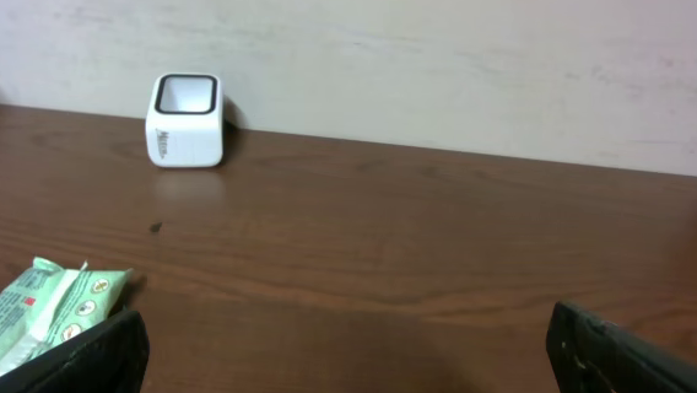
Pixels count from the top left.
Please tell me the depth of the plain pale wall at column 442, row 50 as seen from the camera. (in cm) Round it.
From where the picture was taken, the plain pale wall at column 442, row 50 is about 53 centimetres away.
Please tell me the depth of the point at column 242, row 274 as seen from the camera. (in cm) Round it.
From where the picture was taken, the point at column 242, row 274 is about 35 centimetres away.
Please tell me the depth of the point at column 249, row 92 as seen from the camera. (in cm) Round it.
From where the picture was taken, the point at column 249, row 92 is about 58 centimetres away.
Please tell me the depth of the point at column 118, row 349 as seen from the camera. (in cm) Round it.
From where the picture was taken, the point at column 118, row 349 is about 8 centimetres away.
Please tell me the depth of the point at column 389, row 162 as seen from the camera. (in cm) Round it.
From where the picture was taken, the point at column 389, row 162 is about 57 centimetres away.
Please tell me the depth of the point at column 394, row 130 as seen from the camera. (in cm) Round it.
From where the picture was taken, the point at column 394, row 130 is about 60 centimetres away.
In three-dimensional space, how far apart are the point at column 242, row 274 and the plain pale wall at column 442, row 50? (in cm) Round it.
The segment joining the point at column 242, row 274 and the plain pale wall at column 442, row 50 has a length of 39 centimetres.
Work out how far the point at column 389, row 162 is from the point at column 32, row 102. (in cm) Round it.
The segment joining the point at column 389, row 162 and the point at column 32, row 102 has a length of 55 centimetres.
